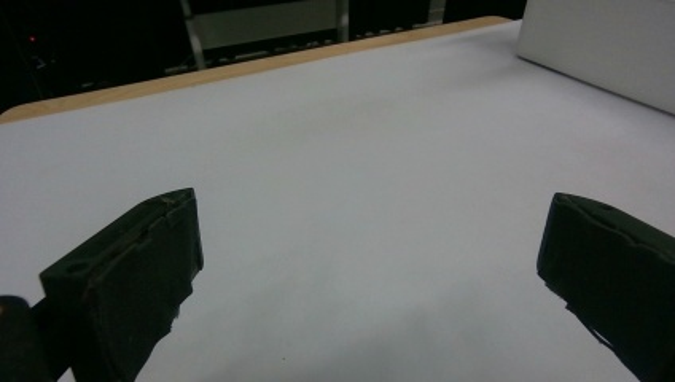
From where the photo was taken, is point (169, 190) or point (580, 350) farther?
point (169, 190)

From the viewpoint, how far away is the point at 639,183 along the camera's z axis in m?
0.25

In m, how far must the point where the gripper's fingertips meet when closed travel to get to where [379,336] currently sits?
0.08

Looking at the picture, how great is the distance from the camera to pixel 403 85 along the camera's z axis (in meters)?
0.39

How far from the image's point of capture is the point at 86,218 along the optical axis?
0.749 feet

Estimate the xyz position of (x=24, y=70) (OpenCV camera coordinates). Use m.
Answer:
(-0.981, -0.379, 1.078)

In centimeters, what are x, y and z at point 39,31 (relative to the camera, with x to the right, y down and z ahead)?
(-133.5, -71.8, 153.7)

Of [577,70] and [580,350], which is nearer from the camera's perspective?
[580,350]

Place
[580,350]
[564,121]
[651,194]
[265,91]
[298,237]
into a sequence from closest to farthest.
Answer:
[580,350]
[298,237]
[651,194]
[564,121]
[265,91]

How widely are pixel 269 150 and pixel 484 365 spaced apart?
0.700ft

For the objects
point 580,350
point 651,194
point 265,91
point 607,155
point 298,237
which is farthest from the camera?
point 265,91

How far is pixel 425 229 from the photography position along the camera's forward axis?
220mm

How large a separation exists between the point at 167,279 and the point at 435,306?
0.14 meters

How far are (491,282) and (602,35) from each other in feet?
1.06

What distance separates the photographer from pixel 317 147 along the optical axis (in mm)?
292

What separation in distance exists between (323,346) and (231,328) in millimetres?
47

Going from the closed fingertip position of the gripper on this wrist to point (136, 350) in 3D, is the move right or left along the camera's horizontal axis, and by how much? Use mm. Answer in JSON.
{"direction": "left", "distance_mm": 47}

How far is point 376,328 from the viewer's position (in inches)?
6.66

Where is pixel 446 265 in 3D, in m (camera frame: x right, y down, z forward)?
(0.063, 0.042, 0.199)

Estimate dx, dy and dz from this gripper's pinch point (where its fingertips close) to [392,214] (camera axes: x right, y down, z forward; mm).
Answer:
(27, 8, 117)

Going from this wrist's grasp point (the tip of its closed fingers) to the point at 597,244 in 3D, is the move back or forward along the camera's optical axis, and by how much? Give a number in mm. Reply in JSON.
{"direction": "back", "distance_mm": 39}

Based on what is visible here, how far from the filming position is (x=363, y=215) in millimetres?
230

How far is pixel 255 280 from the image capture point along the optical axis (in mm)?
191

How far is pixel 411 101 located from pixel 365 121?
0.215 ft

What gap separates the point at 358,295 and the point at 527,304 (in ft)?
0.29

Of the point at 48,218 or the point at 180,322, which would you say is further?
the point at 48,218

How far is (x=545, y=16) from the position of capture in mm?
395
